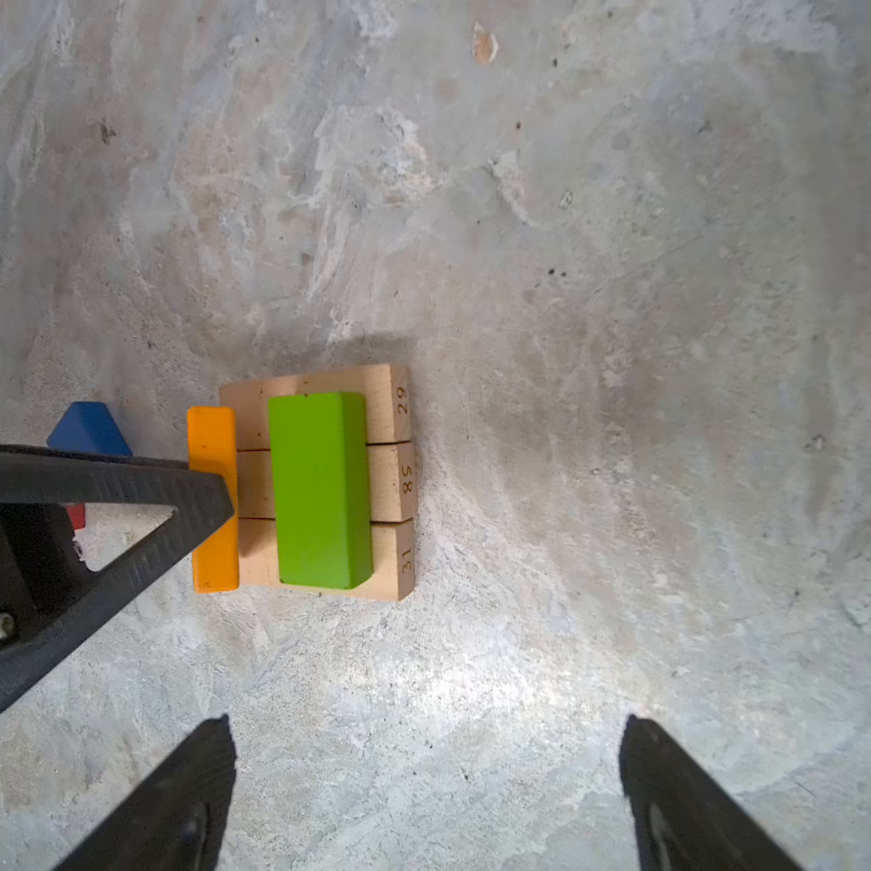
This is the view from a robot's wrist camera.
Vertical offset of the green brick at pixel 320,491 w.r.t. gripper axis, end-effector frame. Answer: up by 0.4 in
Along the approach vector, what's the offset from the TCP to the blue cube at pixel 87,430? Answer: approx. 5.8 in
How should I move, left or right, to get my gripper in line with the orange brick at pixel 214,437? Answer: left
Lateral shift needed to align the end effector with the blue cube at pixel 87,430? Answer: left by 5.9 in
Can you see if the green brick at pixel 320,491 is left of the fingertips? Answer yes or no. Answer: yes
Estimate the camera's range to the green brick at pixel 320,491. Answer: approx. 6.3 in
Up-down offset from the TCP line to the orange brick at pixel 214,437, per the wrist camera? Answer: up by 0.9 in
